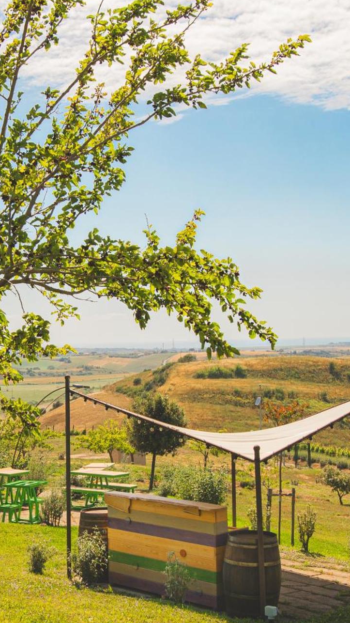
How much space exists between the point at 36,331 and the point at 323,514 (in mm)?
22533

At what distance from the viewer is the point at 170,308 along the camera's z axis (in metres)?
5.64

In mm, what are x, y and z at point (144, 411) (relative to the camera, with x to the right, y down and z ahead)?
(-1538, 4948, 32289)

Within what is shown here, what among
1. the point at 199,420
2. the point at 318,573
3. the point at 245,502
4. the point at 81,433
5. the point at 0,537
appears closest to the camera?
the point at 318,573

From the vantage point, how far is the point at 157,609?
8863mm

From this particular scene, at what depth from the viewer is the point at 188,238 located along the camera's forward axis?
20.2 ft

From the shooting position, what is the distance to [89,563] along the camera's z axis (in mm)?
10599

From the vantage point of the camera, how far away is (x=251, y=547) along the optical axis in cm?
883

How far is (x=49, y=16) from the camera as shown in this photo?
20.2ft

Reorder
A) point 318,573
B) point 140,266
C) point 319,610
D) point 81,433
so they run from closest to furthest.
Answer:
point 140,266, point 319,610, point 318,573, point 81,433

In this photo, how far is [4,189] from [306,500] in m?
28.7

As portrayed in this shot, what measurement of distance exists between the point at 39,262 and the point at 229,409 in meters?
73.2

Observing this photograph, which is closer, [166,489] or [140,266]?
[140,266]

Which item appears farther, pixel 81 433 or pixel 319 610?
pixel 81 433

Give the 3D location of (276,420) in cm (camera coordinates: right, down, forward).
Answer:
(498, 537, 3218)

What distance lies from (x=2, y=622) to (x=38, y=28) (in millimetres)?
6367

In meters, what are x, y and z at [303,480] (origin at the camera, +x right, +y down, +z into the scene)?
(7.99, 10.48, 40.43)

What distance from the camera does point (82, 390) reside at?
12.5m

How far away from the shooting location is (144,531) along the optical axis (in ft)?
33.7

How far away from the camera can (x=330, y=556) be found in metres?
15.0

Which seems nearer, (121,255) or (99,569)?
(121,255)

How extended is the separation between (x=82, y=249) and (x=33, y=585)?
6.80 m

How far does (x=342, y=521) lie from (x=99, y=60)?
22423mm
